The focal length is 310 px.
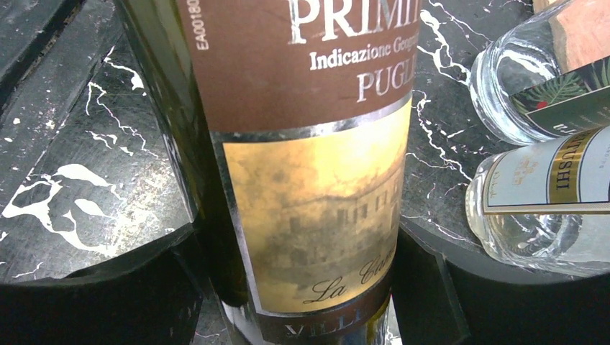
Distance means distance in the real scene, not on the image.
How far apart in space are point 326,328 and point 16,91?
8.32 inches

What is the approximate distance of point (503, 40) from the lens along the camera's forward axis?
0.231 meters

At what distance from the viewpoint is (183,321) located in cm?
10.1

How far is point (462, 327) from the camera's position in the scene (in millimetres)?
74

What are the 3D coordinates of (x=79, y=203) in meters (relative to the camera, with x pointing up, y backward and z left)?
(-0.016, -0.171, 0.125)

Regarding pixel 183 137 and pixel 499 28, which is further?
pixel 499 28

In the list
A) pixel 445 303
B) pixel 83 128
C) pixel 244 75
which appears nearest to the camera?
pixel 244 75

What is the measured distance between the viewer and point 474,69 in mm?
250

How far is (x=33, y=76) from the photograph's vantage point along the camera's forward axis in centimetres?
17.9

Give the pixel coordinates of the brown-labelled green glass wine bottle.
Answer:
(302, 108)

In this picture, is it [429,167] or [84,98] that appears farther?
[429,167]

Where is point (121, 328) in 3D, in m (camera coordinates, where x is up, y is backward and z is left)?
(-0.033, -0.068, 0.040)

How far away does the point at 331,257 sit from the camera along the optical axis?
3.18 inches

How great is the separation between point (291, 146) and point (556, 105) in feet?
0.705

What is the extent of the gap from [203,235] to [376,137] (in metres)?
0.057

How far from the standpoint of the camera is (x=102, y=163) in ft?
0.581

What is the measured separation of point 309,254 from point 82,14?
21.4 centimetres

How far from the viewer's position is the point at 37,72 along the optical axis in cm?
18.0
